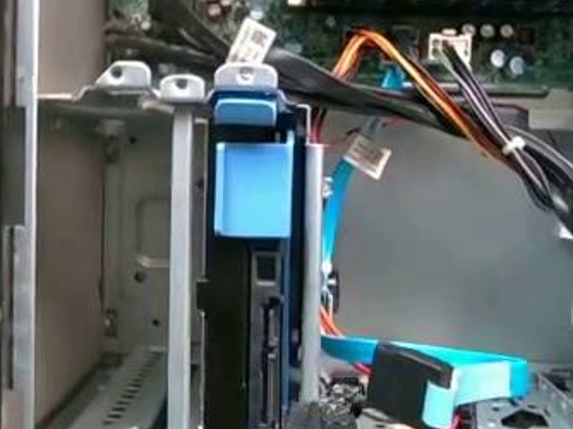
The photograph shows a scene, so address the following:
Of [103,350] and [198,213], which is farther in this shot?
[103,350]

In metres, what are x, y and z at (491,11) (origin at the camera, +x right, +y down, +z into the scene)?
(0.095, -0.094, 0.307)

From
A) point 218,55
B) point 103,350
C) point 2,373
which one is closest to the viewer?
point 2,373

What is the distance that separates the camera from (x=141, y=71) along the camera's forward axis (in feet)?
0.605

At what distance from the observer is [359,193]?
0.348m

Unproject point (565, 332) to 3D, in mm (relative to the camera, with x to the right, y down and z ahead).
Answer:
(143, 60, 354)

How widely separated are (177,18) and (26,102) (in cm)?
10.6

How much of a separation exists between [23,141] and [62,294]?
111 millimetres

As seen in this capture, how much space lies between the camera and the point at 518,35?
1.029 feet

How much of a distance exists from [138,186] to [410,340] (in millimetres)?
161

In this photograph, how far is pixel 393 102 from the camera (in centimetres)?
27.2

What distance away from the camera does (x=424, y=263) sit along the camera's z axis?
35.2 cm

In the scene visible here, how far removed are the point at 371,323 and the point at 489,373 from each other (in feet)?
0.672

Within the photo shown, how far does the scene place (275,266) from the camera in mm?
196

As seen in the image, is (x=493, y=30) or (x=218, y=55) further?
(x=493, y=30)

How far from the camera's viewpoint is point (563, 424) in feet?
0.982

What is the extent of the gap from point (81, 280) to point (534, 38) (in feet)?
0.772

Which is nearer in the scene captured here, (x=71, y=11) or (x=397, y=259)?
(x=71, y=11)

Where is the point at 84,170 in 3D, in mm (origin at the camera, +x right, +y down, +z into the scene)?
(-91, -20, 306)

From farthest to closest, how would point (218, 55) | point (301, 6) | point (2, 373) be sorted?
point (301, 6) > point (218, 55) > point (2, 373)

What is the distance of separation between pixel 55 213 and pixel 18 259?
3.51 inches

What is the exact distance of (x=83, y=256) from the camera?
304mm

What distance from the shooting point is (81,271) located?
30.0 centimetres
